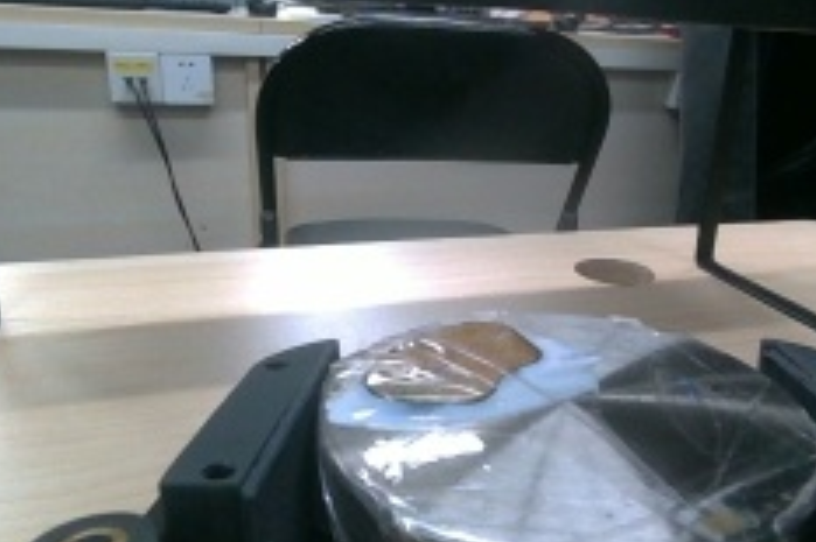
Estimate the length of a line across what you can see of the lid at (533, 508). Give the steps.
Physical span ≈ 4.8 cm
Edges: (327, 508), (810, 508)
Span in the image = 810 - 327 = 483 px
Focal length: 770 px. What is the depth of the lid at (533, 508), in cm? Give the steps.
Distance = focal length · physical span / span in the image = 770 · 4.8 / 483 = 7.7 cm
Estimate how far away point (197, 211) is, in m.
1.46
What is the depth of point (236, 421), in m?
0.08
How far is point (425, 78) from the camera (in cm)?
92.0
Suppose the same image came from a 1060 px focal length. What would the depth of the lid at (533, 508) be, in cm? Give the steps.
Distance = focal length · physical span / span in the image = 1060 · 4.8 / 483 = 10.5 cm
